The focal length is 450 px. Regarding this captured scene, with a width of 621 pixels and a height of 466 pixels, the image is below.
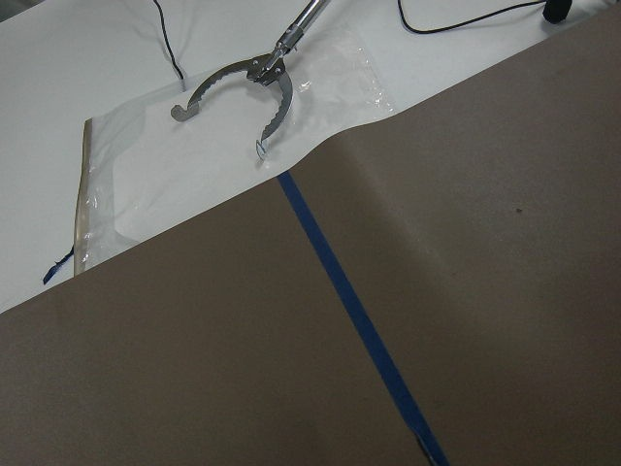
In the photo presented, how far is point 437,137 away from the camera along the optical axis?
12.88 inches

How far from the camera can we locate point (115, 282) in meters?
0.331

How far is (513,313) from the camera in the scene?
0.839 feet

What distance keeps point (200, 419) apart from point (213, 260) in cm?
10.5

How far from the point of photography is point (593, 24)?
0.344 m

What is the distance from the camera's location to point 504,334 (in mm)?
251

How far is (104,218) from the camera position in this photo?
1.639ft

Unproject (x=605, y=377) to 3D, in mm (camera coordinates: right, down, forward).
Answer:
(151, 73, 230)

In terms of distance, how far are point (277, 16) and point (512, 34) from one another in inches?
11.92

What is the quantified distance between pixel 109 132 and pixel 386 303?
1.502 ft

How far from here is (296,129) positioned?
50.2cm

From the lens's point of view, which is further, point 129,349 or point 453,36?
point 453,36

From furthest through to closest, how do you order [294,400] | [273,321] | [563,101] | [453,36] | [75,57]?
[75,57]
[453,36]
[563,101]
[273,321]
[294,400]

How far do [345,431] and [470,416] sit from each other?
0.217ft

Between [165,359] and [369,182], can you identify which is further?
[369,182]

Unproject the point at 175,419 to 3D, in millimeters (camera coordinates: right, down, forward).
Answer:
(-82, 111, 272)

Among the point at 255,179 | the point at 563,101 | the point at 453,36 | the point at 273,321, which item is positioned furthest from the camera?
the point at 453,36

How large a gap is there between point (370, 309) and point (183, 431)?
0.132 m

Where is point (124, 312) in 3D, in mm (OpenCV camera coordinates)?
(-131, 54, 317)

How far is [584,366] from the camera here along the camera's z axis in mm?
235

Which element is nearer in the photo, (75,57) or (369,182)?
(369,182)

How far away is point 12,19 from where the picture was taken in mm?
784

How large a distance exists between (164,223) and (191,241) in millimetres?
160
